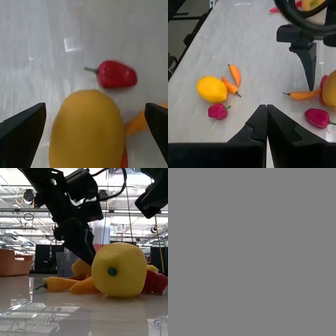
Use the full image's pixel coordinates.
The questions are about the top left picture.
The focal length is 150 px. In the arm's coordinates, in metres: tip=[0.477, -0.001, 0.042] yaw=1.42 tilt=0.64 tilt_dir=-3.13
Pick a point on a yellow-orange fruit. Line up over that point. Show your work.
Yellow-orange fruit: pixel (87, 133)
Where the gripper would land: (97, 111)
Error right in the picture: about -0.006 m
Error up in the picture: about -0.015 m
Picture right, in the arm's axes = (cos(yaw), sin(yaw)) = (cos(1.42), sin(1.42)) = (0.150, 0.989)
Picture up, in the arm's axes = (-sin(yaw), cos(yaw)) = (-0.989, 0.150)
Move = error right * picture right + error up * picture up = -0.006 * (0.150, 0.989) + (-0.015) * (-0.989, 0.150) = (0.014, -0.008) m
Target = tip + move = (0.477, -0.001) + (0.014, -0.008) = (0.491, -0.009) m
Distance to move = sqrt(0.014^2 + (-0.008)^2) = 0.016 m
Lined up before the move (within 0.02 m)? 0.016 < 0.02, so yes
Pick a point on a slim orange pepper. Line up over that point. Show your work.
Slim orange pepper: pixel (137, 124)
Where the gripper would land: (97, 111)
Error right in the picture: about 0.034 m
Error up in the picture: about -0.009 m
Picture right, in the arm's axes = (cos(yaw), sin(yaw)) = (cos(1.42), sin(1.42)) = (0.150, 0.989)
Picture up, in the arm's axes = (-sin(yaw), cos(yaw)) = (-0.989, 0.150)
Move = error right * picture right + error up * picture up = 0.034 * (0.150, 0.989) + (-0.009) * (-0.989, 0.150) = (0.014, 0.032) m
Target = tip + move = (0.477, -0.001) + (0.014, 0.032) = (0.491, 0.031) m
Distance to move = sqrt(0.014^2 + 0.032^2) = 0.035 m
Lined up before the move (within 0.02 m)? 0.035 >= 0.02, so no
